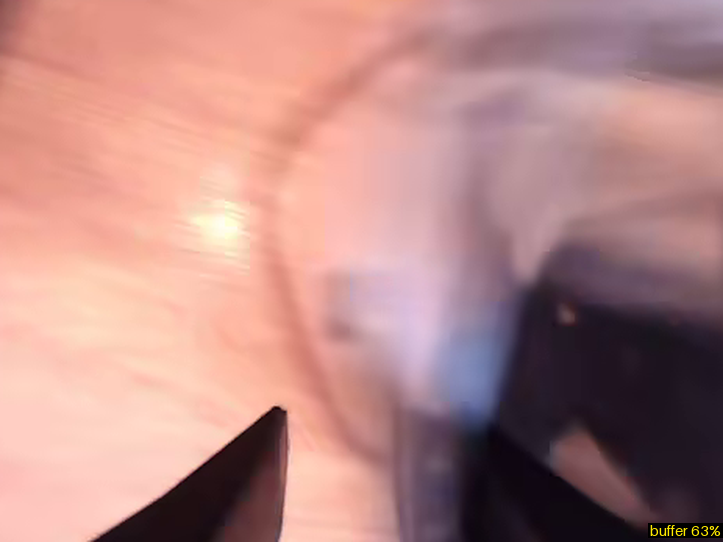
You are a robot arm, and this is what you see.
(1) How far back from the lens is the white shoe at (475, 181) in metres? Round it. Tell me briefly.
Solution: The white shoe at (475, 181) sits about 0.18 m away.
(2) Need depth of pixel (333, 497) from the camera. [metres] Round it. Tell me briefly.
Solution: Pixel (333, 497) sits about 0.20 m away.
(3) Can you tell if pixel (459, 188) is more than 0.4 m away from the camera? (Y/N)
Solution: N
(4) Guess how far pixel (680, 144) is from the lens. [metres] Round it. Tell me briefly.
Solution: Its depth is about 0.17 m.
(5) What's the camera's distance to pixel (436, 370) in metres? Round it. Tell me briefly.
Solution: Estimated at 0.19 m.
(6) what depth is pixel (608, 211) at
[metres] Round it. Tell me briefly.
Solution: It's about 0.17 m away.
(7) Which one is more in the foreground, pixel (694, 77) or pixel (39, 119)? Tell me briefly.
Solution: Pixel (694, 77) is nearer the lens.
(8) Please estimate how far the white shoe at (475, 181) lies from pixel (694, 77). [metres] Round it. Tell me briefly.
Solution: I'd say 0.05 m.
